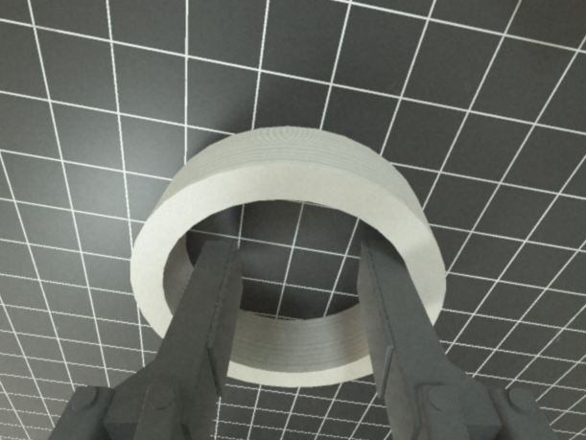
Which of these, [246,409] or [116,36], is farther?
[246,409]

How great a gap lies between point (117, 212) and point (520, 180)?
0.430ft

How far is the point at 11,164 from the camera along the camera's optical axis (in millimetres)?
117

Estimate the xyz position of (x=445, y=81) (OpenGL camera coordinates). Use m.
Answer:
(0.040, 0.036, -0.097)

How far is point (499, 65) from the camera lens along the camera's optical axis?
0.09 m

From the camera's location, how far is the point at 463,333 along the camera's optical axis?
0.16m

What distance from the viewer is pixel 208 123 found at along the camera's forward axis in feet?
0.35

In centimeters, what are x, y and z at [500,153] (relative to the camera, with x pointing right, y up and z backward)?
(6.1, 1.9, -10.8)

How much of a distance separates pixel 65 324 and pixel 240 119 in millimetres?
129

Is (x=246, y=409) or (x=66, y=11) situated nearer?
(x=66, y=11)

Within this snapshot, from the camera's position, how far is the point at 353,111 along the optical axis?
103 mm

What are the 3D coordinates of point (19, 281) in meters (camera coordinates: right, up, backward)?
(-0.111, -0.025, -0.149)

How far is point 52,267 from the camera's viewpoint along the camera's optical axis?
0.14m

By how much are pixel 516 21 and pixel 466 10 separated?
0.01m

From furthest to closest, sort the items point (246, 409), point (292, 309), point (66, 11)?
point (246, 409), point (292, 309), point (66, 11)

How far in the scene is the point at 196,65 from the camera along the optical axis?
97mm

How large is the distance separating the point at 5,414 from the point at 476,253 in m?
0.27

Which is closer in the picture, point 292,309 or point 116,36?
point 116,36

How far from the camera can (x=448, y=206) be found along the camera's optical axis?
0.393 feet

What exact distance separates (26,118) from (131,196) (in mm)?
36

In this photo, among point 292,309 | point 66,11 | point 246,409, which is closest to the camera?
point 66,11

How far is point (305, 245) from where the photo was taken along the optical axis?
0.432 ft
